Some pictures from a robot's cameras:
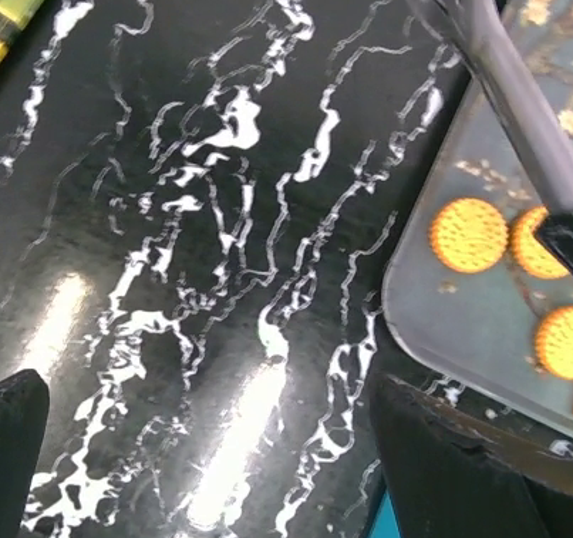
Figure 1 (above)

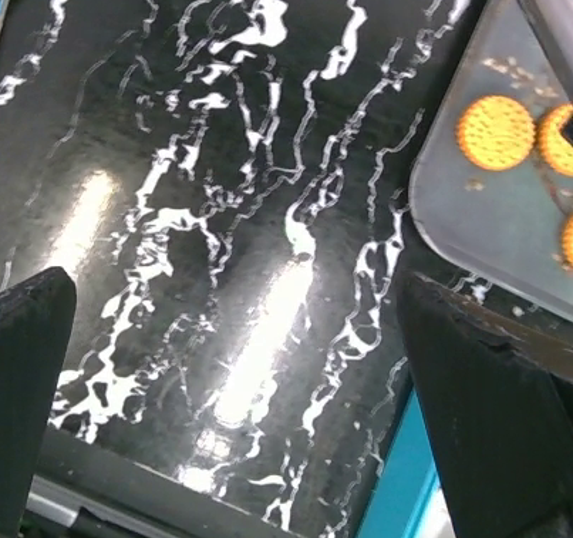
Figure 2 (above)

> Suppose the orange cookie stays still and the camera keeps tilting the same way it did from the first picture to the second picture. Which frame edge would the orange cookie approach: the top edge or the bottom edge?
The top edge
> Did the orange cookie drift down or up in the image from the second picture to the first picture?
Down
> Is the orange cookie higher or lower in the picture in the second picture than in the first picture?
Higher
